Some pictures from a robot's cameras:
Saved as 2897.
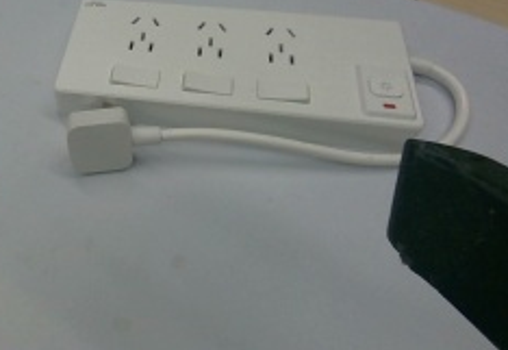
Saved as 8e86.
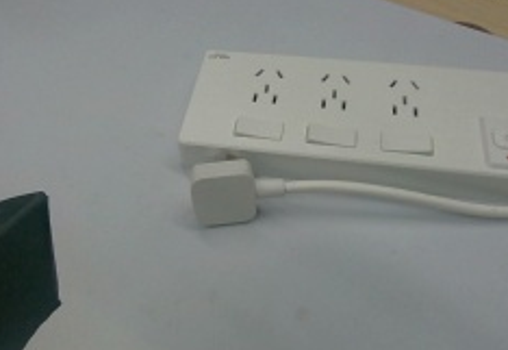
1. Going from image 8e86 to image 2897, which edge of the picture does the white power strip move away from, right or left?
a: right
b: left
a: right
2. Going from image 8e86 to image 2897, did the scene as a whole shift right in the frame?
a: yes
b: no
b: no
